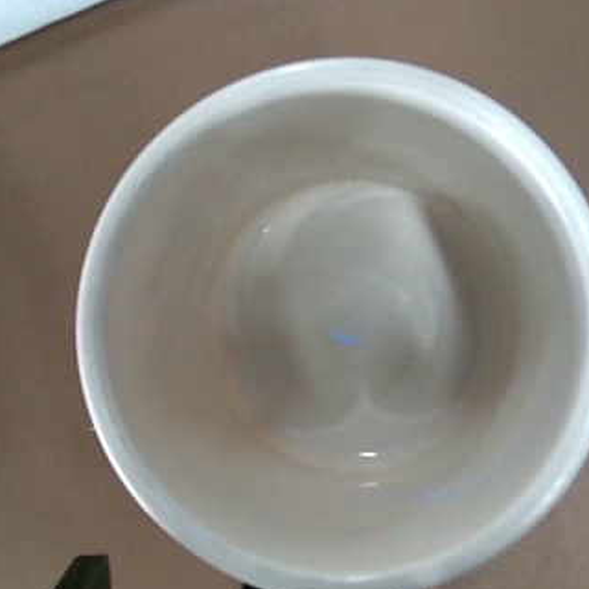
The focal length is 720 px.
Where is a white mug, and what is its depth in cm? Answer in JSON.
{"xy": [348, 293], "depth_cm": 19.8}
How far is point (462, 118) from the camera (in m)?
0.12
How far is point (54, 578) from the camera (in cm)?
21.9
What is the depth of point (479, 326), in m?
0.19
